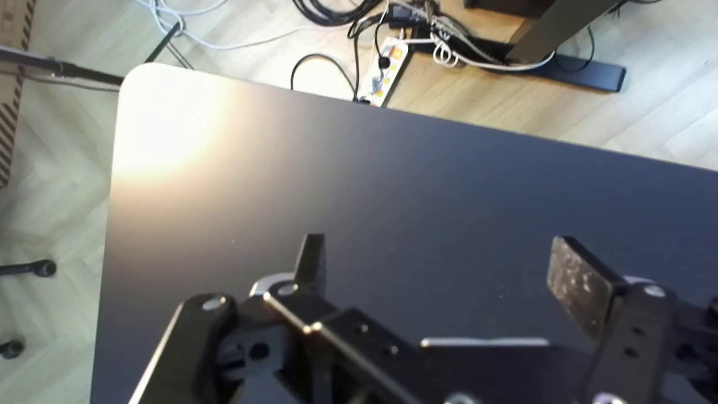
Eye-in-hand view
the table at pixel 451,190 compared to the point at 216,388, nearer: The point at 216,388
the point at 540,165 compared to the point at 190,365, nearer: The point at 190,365
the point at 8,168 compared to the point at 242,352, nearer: The point at 242,352
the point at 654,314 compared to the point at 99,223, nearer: The point at 654,314
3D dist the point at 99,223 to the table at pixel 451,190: 199.4 cm
